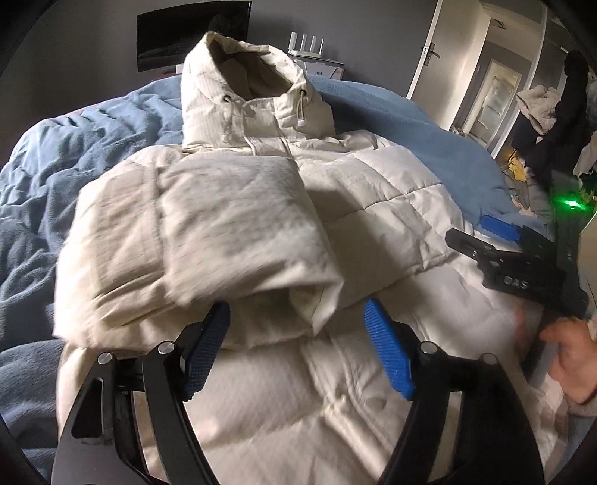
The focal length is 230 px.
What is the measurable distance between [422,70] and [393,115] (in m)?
1.630

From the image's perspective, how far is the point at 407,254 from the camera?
0.711 feet

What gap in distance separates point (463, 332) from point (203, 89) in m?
0.442

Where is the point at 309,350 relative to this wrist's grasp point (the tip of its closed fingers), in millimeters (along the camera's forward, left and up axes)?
(20, -8, -41)

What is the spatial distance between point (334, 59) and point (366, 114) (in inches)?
51.52

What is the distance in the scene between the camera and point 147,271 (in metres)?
0.099

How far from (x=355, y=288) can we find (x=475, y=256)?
0.107 metres

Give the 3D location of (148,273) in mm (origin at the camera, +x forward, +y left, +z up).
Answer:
(99, 77, -15)

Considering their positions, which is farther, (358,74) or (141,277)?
(358,74)

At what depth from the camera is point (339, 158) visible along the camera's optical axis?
1.068 ft

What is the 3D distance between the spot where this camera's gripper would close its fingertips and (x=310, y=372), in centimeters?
5.5

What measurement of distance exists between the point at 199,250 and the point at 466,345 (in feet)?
0.722

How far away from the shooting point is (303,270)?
117mm

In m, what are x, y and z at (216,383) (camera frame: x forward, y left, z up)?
(0.121, 0.053, -0.089)

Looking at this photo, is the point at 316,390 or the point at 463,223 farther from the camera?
the point at 463,223

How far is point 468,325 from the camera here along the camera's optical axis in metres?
0.158

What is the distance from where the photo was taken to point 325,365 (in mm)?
146

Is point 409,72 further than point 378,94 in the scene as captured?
Yes

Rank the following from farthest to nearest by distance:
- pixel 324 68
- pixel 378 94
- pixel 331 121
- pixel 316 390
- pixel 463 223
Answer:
pixel 324 68 > pixel 378 94 > pixel 331 121 > pixel 463 223 > pixel 316 390

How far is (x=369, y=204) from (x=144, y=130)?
408mm

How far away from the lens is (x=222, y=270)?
10.7cm

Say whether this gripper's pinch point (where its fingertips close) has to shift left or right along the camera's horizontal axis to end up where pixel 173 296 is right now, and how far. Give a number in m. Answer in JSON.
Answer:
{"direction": "left", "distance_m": 0.061}

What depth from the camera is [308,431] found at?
0.109 meters

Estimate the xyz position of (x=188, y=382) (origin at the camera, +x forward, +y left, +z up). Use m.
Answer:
(0.061, 0.037, -0.047)

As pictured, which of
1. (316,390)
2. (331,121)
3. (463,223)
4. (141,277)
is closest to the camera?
(141,277)

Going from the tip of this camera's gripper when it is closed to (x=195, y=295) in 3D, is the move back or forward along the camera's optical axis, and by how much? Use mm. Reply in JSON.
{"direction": "back", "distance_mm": 30}

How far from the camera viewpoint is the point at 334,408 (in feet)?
0.404
